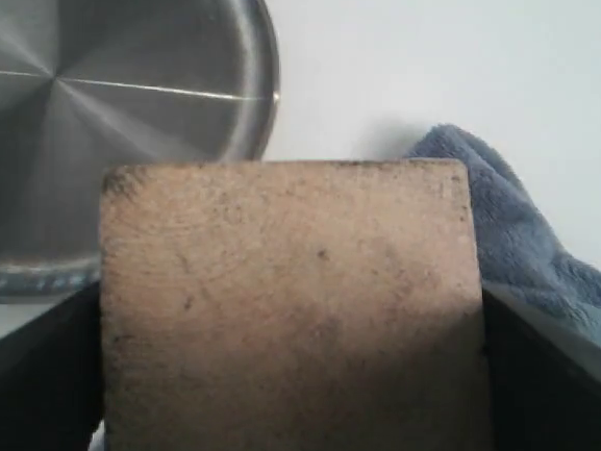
1. Range to the spot at (113,5), in centimetres?
About 29.9cm.
2. Determine whether the wooden cube at (291,318) is positioned at a distance of less than 5cm from the camera. Reply YES or NO.
NO
3. I need to know: is the spot at (444,302) nearer the camera than the spot at (398,97) is? Reply YES or NO.
YES
